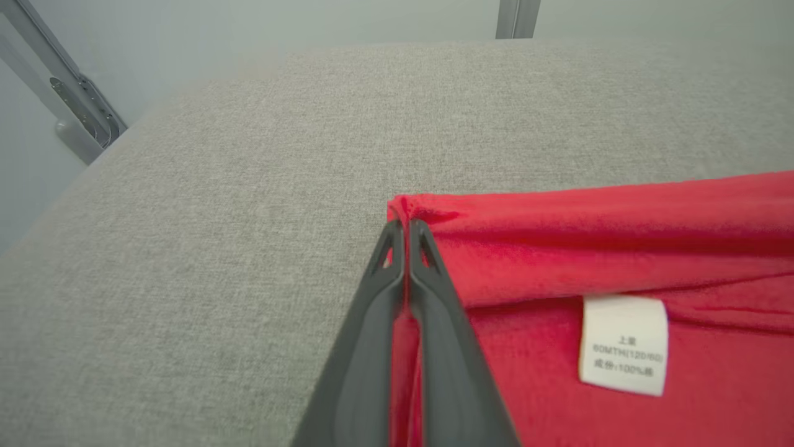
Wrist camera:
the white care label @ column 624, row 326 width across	27 millimeters
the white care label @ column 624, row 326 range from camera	102 millimeters
